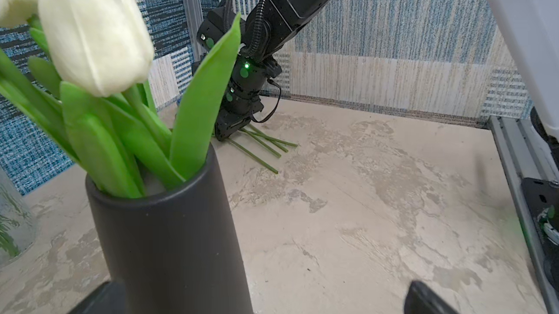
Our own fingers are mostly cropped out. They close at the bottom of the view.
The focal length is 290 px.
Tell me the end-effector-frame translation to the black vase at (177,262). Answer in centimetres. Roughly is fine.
4 to the left, then 4 down, then 5 forward
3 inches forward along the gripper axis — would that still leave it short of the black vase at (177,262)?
No.
